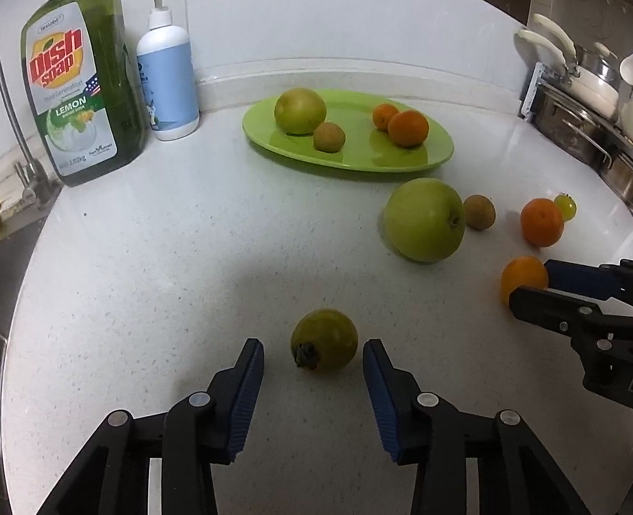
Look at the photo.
more distant: the small green fruit at [324, 339] or the white pump bottle at [167, 79]	white pump bottle
camera range to the surface at [75, 291] (meters)	0.140
the surface at [346, 102]–the white pump bottle at [167, 79] distance (meters)	0.222
the surface at [249, 240] camera range (meters)	0.176
